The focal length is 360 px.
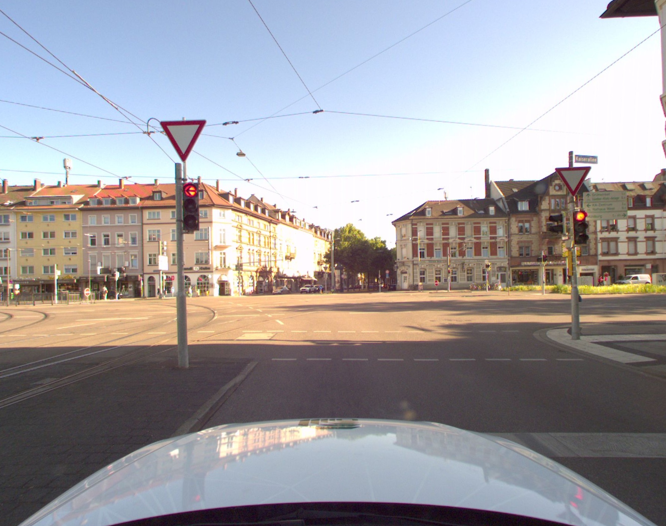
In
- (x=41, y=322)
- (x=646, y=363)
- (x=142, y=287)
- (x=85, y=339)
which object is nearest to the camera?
(x=646, y=363)

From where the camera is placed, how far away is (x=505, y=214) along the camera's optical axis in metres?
58.4

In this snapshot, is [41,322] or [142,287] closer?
[41,322]

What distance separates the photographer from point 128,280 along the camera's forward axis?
56498mm

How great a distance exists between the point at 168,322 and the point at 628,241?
226ft

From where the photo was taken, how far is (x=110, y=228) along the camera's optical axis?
5774 cm

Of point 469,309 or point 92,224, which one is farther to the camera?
point 92,224

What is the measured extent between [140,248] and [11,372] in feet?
189

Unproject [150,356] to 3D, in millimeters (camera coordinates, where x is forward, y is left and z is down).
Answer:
(7107, 3644, 1856)

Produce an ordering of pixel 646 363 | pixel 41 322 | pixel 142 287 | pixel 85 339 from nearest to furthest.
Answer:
pixel 646 363
pixel 85 339
pixel 41 322
pixel 142 287

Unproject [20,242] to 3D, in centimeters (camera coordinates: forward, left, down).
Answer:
(5734, 5016, -322)

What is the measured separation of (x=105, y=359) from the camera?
693cm

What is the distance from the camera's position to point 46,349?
8.11 m

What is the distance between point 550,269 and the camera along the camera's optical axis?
211ft

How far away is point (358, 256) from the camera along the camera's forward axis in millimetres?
69147

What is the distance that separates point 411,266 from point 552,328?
1867 inches

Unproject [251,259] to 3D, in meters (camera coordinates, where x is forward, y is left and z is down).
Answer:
(65.98, 14.96, -0.59)

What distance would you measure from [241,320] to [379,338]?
6.53 meters

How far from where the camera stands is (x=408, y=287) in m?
58.1

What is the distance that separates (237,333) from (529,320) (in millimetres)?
10116

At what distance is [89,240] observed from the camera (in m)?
57.8

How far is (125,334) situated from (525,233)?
60.4 meters

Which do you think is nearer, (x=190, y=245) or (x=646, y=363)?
(x=646, y=363)
